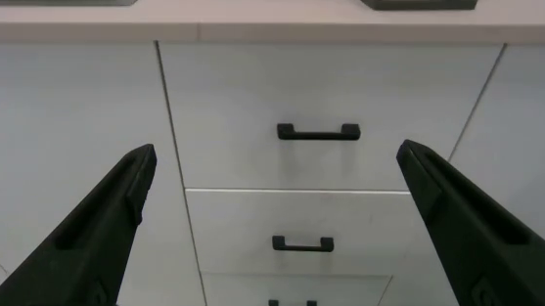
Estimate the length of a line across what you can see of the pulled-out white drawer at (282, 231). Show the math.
Real span ≈ 35.5 cm
Opposite edges: (192, 231), (414, 233)
Apparent span = √((414 - 192)² + (233 - 231)²) = 222 px
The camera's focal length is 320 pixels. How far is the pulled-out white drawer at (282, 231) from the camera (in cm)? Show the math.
Distance = focal length · real span / apparent span = 320 · 35.5 / 222 = 51.2 cm
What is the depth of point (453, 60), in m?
0.329
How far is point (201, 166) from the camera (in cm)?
41.9
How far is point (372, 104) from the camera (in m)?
0.363
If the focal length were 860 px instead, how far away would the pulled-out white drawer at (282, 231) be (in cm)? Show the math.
Distance = focal length · real span / apparent span = 860 · 35.5 / 222 = 137.5 cm
